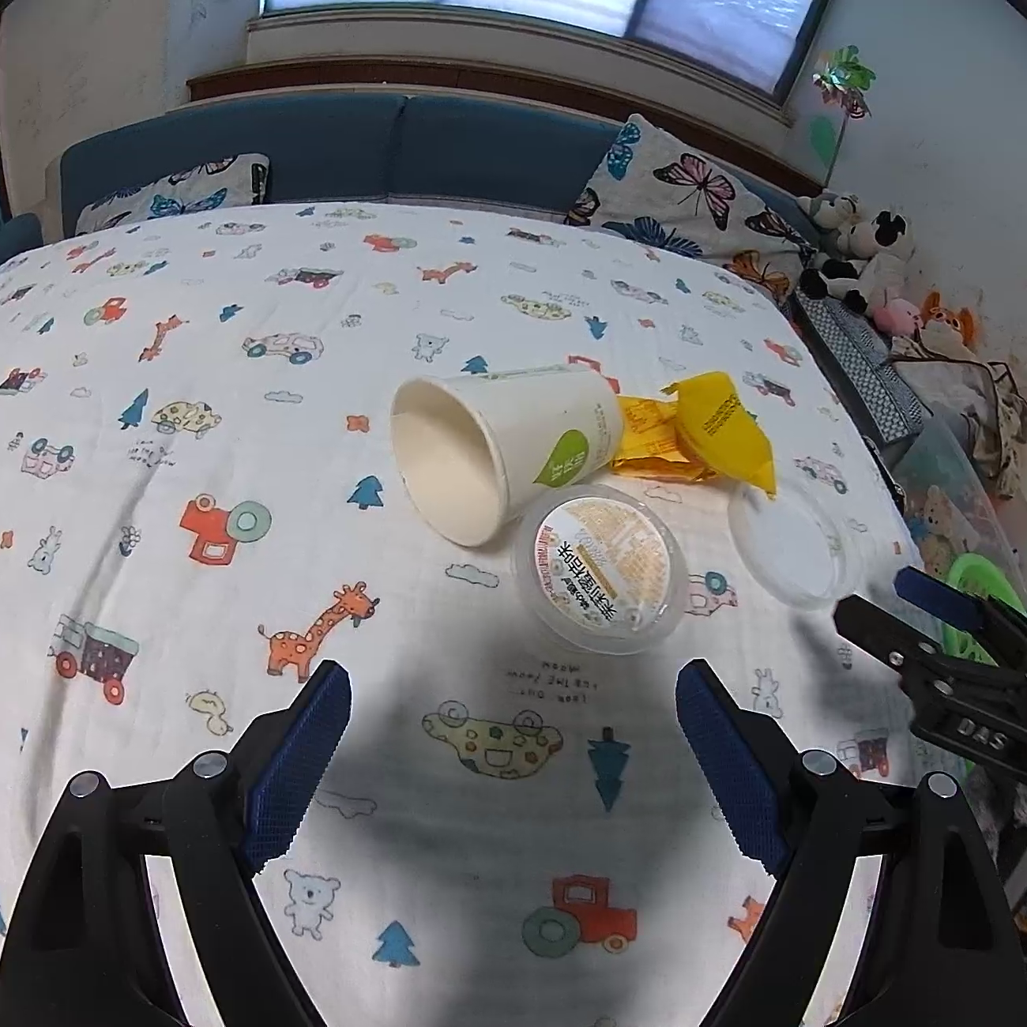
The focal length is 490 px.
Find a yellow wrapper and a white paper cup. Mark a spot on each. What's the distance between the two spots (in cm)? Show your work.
Yellow wrapper: at (719, 433), depth ≈ 20.9 cm
White paper cup: at (504, 465), depth ≈ 16.2 cm
Difference across the image ≈ 10.3 cm
Depth difference = 20.9 − 16.2 = 4.7 cm
Straight-line distance = √(difference across the image² + depth difference²) = √(10.3² + 4.7²) = 11.3 cm
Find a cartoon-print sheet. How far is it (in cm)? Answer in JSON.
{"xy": [144, 508], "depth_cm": 18.4}
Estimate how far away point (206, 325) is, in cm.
25.7
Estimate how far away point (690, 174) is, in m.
0.823
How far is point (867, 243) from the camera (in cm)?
82.7
